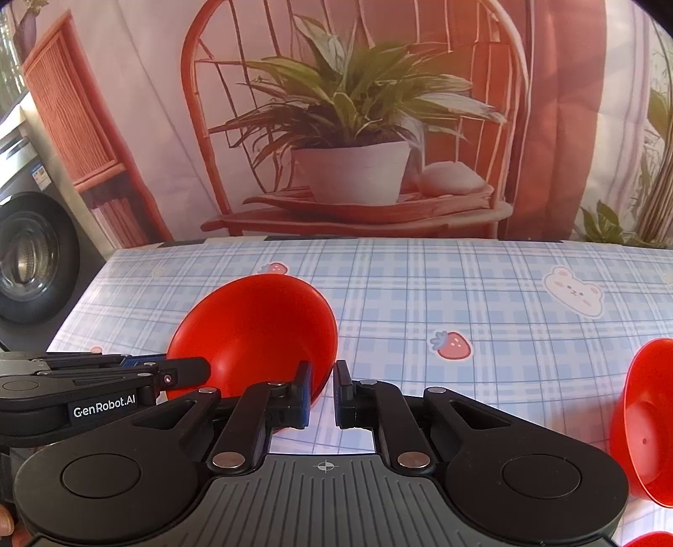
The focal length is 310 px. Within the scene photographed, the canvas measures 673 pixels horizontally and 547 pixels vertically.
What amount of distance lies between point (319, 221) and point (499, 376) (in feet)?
1.060

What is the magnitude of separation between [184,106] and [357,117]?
0.223m

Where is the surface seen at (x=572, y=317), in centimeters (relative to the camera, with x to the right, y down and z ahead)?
(21.2, 2.0, 20.4)

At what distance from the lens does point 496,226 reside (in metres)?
0.398

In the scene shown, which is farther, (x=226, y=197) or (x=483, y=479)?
(x=226, y=197)

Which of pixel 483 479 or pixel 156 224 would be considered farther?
pixel 156 224

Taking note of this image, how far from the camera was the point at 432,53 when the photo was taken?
0.241 metres

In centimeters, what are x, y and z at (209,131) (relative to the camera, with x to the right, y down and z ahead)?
(-14.8, -21.1, 35.3)

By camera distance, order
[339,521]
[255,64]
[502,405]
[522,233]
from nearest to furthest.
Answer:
[339,521]
[502,405]
[255,64]
[522,233]

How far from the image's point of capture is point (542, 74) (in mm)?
220

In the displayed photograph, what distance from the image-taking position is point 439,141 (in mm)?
323

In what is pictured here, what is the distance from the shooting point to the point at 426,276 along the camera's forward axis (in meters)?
0.272

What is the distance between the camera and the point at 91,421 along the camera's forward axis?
0.094m

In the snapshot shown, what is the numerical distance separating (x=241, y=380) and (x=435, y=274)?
0.187 metres

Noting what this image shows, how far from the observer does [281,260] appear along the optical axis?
32.5 cm

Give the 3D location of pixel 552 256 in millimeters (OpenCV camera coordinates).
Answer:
(235, -38, 256)

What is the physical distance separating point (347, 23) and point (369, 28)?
23mm

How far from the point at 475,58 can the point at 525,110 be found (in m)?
0.087

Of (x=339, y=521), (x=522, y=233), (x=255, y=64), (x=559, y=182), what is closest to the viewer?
(x=339, y=521)

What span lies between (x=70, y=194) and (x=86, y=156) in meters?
0.838

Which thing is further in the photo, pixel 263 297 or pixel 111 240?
pixel 111 240

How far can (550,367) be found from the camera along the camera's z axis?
7.21 inches

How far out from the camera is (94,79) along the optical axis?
0.279 meters
